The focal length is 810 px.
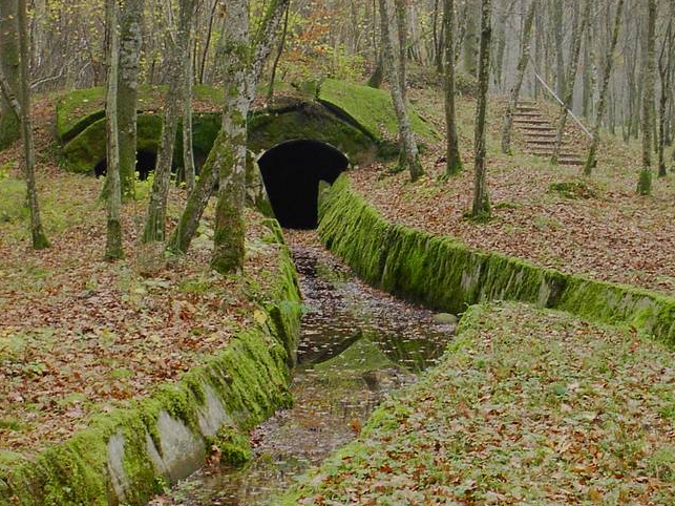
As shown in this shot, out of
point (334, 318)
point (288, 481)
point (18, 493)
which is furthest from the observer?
point (334, 318)

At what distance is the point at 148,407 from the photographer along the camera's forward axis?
7.98 metres

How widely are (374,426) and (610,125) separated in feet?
137

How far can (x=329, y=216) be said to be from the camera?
2677cm

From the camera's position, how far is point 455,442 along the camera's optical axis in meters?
7.20

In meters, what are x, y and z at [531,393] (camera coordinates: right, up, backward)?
(2.04, -1.48, -8.49)

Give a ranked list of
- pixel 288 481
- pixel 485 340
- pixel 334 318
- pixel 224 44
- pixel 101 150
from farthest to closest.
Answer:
pixel 101 150
pixel 334 318
pixel 224 44
pixel 485 340
pixel 288 481

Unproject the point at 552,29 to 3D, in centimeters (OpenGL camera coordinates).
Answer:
(1250, 1296, -4712)

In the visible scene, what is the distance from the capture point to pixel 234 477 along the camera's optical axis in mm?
8326

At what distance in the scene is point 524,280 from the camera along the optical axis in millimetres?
14103

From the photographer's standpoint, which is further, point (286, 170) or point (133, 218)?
point (286, 170)

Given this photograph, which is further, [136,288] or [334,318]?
[334,318]

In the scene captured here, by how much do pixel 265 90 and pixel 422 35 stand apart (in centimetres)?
1669

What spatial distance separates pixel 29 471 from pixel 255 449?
3367 millimetres

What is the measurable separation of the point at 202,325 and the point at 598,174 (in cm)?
1876

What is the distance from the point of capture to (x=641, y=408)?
763 cm

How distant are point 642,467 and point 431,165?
19.4 m

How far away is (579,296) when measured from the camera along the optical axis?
12569 mm

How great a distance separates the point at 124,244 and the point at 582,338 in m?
8.65

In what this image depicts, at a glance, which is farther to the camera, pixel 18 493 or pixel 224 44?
pixel 224 44

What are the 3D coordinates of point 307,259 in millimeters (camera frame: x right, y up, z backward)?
(-877, -197, -23281)

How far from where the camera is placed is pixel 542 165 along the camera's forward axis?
2464 cm

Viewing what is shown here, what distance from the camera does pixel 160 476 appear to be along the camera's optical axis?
25.7ft
